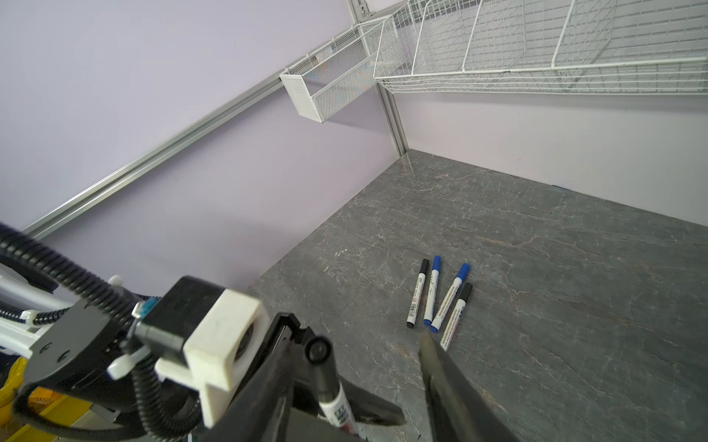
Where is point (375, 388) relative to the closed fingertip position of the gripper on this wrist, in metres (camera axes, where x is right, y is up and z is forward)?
(0.029, -0.221, 0.316)

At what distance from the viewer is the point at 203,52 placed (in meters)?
0.539

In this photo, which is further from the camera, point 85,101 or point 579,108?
point 85,101

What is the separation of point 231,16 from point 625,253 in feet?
2.814

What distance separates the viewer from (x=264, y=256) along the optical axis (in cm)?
75.1

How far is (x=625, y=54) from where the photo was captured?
334 millimetres

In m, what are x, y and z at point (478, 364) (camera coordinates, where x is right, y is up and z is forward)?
(0.182, -0.215, 0.375)

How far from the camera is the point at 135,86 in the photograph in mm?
500

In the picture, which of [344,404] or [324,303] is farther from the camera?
[324,303]

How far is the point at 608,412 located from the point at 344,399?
1.190 feet

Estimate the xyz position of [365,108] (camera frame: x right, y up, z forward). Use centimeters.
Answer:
(2.3, 30.8, 78.6)

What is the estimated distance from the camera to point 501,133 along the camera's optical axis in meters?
0.572

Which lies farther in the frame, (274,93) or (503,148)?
(274,93)

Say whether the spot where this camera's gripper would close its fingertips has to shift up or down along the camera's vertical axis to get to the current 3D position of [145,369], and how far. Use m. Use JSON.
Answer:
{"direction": "down", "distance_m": 0.025}

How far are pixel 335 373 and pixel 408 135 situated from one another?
821 mm

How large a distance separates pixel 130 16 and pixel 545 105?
31.45 inches

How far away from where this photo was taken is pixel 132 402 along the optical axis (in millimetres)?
165

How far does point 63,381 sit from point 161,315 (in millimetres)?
110

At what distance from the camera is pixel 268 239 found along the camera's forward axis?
0.741m

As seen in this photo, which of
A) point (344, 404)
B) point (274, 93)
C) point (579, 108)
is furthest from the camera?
point (274, 93)

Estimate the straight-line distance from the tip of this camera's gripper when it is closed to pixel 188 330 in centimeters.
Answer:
7.5

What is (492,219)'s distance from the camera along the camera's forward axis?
0.541 metres

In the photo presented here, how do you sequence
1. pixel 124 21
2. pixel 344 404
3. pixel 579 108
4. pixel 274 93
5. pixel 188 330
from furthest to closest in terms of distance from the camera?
pixel 274 93 → pixel 124 21 → pixel 579 108 → pixel 344 404 → pixel 188 330

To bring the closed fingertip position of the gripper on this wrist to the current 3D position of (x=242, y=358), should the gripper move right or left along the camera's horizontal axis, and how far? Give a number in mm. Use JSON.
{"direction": "left", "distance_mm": 54}

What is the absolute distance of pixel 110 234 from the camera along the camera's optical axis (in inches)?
21.76

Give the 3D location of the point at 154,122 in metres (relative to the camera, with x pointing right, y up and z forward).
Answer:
(-0.436, 0.181, 0.530)

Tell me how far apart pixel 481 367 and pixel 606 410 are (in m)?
0.134
